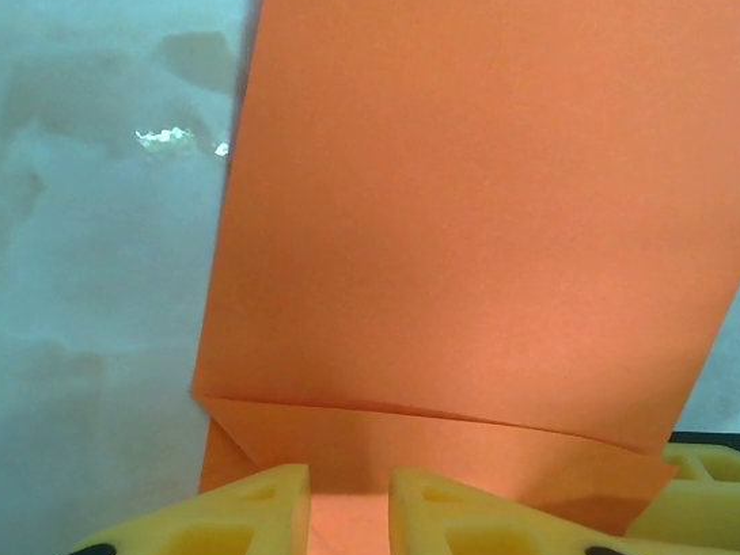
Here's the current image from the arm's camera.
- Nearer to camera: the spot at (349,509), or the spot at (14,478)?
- the spot at (14,478)
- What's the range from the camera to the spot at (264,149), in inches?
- 3.0 in
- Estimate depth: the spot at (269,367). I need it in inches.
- 3.3 in
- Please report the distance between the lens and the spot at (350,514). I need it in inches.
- 3.8 in
